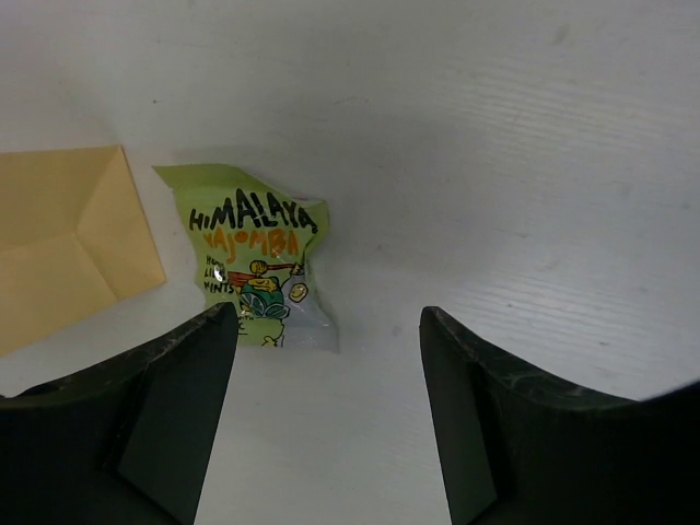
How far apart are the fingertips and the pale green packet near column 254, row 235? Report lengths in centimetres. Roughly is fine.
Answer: 8 cm
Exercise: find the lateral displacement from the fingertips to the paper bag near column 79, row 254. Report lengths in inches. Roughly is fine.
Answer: 5 in left
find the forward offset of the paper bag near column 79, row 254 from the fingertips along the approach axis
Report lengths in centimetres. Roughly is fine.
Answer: 5 cm
